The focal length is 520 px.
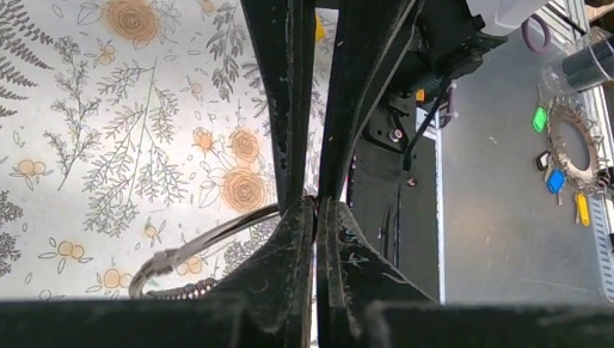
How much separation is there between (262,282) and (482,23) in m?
0.431

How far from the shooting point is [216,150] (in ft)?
1.442

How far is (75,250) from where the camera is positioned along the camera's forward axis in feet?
1.165

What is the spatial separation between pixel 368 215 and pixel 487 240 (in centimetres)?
18.5

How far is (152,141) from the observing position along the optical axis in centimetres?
41.0

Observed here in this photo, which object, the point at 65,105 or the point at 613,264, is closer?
the point at 65,105

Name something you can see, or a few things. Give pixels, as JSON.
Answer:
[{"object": "keyring", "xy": [202, 248]}]

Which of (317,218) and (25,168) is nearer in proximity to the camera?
(317,218)

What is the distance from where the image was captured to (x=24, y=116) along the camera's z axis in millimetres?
362

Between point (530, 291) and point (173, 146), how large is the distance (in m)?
0.465

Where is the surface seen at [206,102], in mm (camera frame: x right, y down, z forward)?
(-87, -63, 448)

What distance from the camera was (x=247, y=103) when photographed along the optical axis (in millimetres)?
473

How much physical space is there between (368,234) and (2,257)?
12.00 inches

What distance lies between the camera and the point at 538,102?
0.782m

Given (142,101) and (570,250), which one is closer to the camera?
(142,101)

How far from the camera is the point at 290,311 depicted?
0.070 meters

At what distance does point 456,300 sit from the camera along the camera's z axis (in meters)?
0.545

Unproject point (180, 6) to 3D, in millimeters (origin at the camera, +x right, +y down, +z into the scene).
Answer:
(-114, -152, 463)
